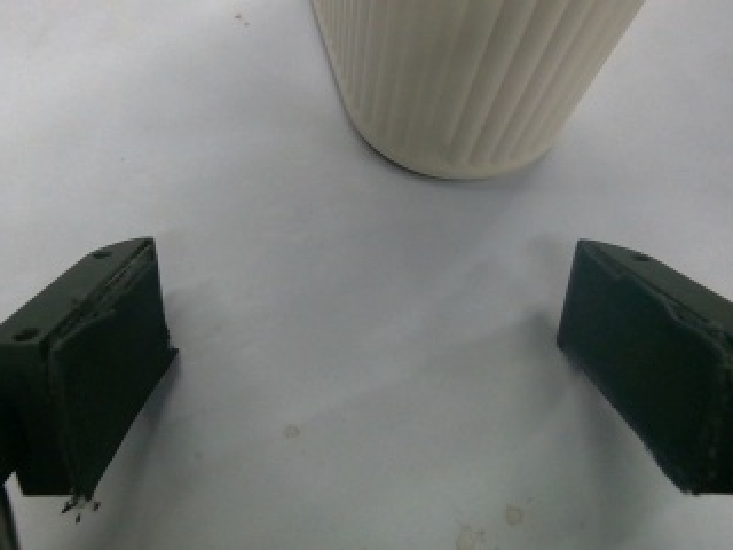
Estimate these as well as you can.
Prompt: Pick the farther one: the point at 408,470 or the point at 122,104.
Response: the point at 122,104

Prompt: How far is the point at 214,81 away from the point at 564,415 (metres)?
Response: about 0.116 m

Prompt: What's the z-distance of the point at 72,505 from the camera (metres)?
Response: about 0.086 m

